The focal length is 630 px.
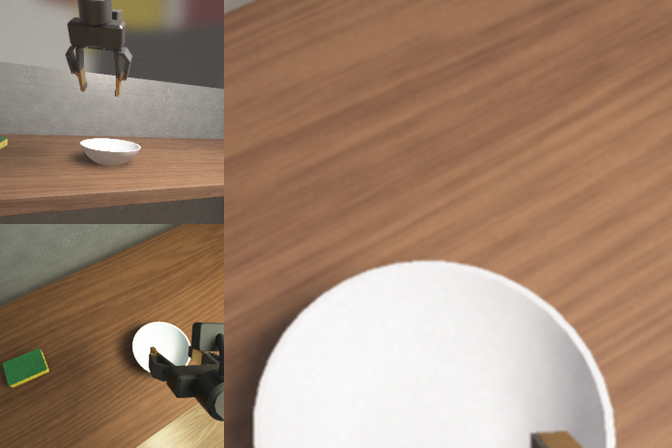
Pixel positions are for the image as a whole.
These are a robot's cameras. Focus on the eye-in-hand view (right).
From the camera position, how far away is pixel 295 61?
51.4cm

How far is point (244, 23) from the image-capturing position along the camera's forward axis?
544 mm

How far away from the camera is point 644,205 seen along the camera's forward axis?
433 millimetres

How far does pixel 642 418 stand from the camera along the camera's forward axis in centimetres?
34.8

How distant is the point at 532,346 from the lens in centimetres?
33.9

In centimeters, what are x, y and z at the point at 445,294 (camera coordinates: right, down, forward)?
(-0.1, 3.9, 35.1)

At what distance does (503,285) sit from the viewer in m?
0.339

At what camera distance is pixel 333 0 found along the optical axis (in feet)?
1.840

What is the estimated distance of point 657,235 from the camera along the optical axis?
419mm

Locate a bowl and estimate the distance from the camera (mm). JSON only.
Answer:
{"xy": [423, 431], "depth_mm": 334}
